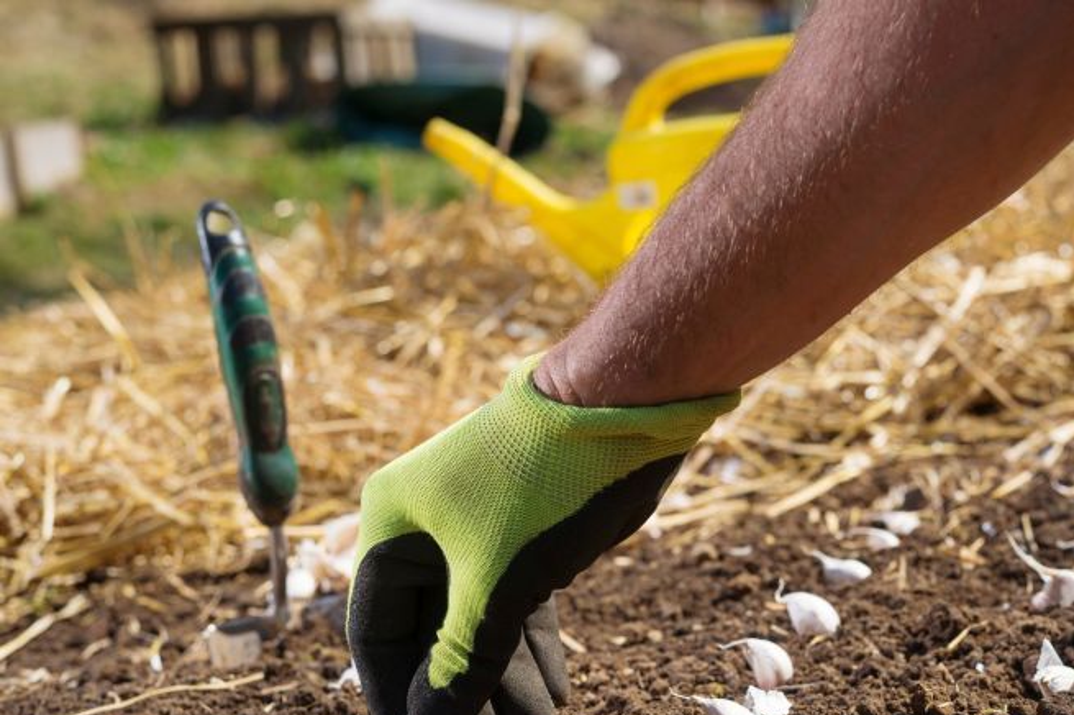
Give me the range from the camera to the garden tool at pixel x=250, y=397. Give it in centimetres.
around 96 cm
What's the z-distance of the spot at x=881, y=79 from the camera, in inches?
around 28 in
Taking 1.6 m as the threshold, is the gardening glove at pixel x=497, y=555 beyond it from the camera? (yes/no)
no
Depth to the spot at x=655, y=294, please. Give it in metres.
around 0.76 m
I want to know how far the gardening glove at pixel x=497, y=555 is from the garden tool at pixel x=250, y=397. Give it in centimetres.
around 21 cm
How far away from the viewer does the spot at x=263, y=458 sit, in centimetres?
around 97 cm
